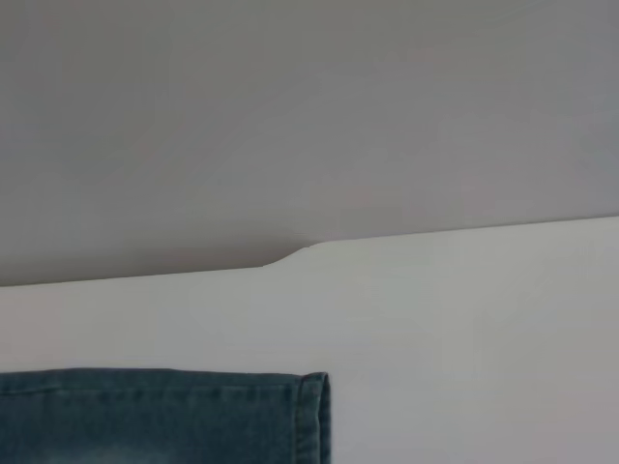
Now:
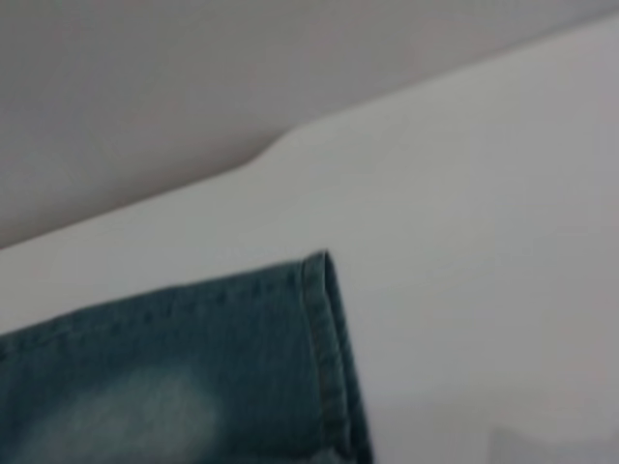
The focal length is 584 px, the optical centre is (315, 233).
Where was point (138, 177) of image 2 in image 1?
[162, 253]
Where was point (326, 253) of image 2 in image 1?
[325, 377]
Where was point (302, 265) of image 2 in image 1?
[300, 381]
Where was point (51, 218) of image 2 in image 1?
[65, 269]
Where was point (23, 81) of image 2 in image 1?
[93, 152]
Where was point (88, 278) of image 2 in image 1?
[88, 339]
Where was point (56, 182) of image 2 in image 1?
[84, 239]
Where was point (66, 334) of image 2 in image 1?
[53, 390]
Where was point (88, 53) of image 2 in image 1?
[161, 145]
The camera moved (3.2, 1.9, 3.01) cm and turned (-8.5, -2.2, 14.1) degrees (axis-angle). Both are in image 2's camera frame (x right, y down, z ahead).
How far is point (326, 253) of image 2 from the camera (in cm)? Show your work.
In image 1: (325, 377)
Lens distortion: small
With the camera's turn undone = (325, 377) rotated by (8.5, 2.2, -14.1) degrees = (370, 279)
Shift in x = 370 - 326 = 44 px
Pixels from centre = 370 - 315 = 55 px
Depth = (focal length · move right - pixels from centre · move ahead) / shift = (584 · 3.2 - 55 · 3.01) / 44 = (1868.8 - 165.55) / 44 = 1703.25 / 44 = 38.7 cm
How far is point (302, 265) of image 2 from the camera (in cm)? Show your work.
In image 1: (300, 381)
Lens distortion: small
With the camera's turn undone = (300, 381) rotated by (8.5, 2.2, -14.1) degrees = (347, 289)
Shift in x = 347 - 302 = 45 px
Pixels from centre = 347 - 315 = 32 px
Depth = (focal length · move right - pixels from centre · move ahead) / shift = (584 · 3.2 - 32 · 3.01) / 45 = (1868.8 - 96.32) / 45 = 1772.48 / 45 = 39.4 cm
